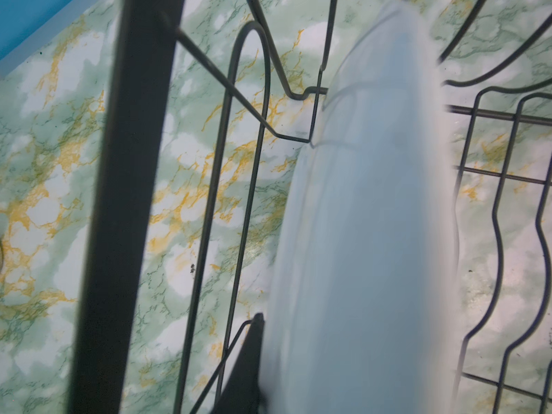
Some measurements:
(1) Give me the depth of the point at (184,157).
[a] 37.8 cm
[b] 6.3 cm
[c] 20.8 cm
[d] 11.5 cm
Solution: [c]
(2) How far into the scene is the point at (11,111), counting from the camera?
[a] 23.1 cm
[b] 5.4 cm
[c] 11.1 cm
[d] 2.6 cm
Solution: [a]
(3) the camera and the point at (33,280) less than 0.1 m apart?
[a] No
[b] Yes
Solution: [a]
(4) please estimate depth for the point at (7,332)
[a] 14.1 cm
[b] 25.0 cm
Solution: [b]
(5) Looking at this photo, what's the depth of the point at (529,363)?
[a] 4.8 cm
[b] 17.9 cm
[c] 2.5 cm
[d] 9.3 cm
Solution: [b]
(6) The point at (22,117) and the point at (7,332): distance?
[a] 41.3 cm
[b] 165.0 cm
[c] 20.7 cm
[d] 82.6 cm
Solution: [c]
